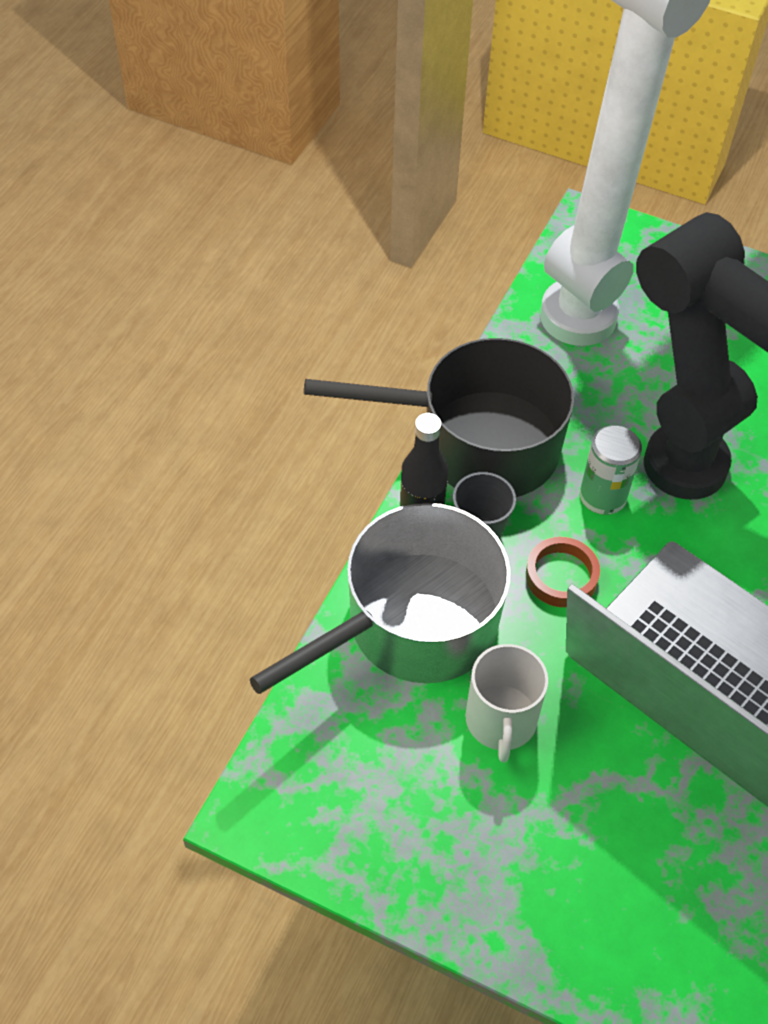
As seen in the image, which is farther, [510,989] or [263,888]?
[263,888]

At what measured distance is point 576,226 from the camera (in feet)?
5.987

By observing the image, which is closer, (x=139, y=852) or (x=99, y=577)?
(x=139, y=852)

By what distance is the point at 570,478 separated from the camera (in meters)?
1.812

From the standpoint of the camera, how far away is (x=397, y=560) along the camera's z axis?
1.724 metres

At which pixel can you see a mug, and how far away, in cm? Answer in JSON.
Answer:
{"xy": [507, 689], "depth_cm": 161.7}

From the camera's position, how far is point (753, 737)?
4.574 feet

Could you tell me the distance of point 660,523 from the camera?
1.771 m

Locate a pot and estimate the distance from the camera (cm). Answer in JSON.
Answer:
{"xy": [487, 409], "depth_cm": 187.5}

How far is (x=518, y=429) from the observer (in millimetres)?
1855

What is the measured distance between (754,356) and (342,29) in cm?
201.4

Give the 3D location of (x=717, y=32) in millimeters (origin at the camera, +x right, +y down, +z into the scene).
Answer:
(720, -1035, 2776)

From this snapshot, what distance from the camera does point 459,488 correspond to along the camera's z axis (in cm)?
170.1

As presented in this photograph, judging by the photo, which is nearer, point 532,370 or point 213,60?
point 532,370

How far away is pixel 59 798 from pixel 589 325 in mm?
1211

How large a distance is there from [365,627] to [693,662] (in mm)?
428

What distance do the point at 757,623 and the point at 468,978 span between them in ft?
1.948

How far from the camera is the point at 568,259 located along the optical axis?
1867mm

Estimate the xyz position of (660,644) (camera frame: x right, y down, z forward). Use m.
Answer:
(0.354, 0.170, 1.648)
